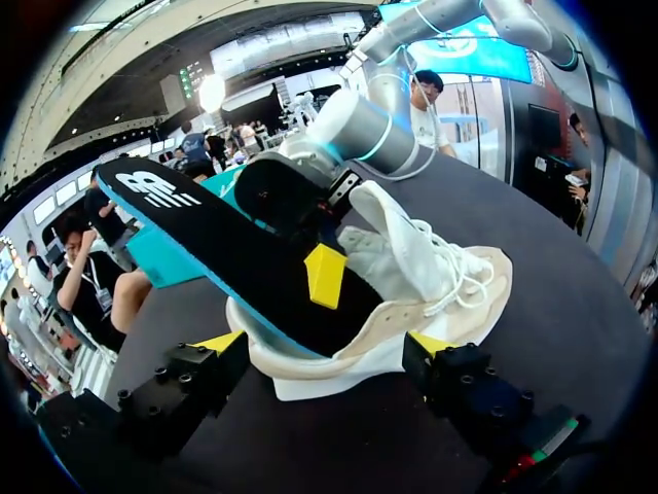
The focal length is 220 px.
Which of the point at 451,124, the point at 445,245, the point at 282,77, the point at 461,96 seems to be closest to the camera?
the point at 445,245

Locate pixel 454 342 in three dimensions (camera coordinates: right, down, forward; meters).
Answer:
(0.108, 0.076, 0.149)

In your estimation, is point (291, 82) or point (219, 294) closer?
point (219, 294)

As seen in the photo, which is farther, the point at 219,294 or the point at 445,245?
the point at 219,294

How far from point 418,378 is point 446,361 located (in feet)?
0.077

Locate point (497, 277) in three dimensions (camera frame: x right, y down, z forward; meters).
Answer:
(0.162, 0.024, 0.160)

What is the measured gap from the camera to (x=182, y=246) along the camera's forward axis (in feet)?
0.312

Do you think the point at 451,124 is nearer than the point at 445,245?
No

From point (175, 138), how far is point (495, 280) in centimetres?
753.9

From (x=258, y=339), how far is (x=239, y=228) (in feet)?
0.253

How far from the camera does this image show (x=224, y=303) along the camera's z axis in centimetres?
32.4

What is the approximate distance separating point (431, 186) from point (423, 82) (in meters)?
0.928

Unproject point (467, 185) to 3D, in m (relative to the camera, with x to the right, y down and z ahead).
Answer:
(0.349, -0.165, 0.443)

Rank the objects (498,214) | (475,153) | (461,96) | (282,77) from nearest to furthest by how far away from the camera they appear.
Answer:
(498,214) → (475,153) → (461,96) → (282,77)

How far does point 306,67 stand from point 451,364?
7.096 metres

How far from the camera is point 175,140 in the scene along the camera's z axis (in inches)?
189.19

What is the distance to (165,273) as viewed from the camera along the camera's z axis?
38.8cm

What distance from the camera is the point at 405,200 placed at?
0.448m

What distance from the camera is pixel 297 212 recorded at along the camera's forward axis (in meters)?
0.206

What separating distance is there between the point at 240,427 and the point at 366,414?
0.431ft

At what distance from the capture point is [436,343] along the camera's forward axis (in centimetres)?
9.0

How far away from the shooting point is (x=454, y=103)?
100.53 inches

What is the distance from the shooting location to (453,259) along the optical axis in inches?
6.11
